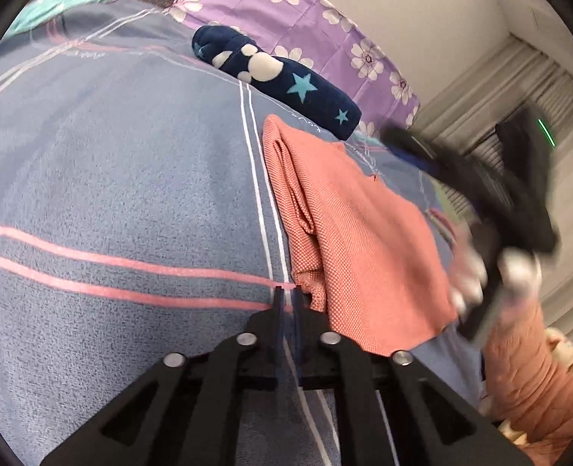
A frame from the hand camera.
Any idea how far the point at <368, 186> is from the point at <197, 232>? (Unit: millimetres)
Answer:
I'd say 251 millimetres.
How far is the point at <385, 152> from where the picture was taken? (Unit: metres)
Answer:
Roughly 0.900 metres from the viewpoint.
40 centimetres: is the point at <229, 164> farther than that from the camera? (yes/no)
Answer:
No.
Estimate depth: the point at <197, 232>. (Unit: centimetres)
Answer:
I'd estimate 11.1 centimetres.
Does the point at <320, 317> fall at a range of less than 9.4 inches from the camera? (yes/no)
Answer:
Yes.
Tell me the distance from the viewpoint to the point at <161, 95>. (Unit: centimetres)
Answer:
Somewhere near 15.7 centimetres.
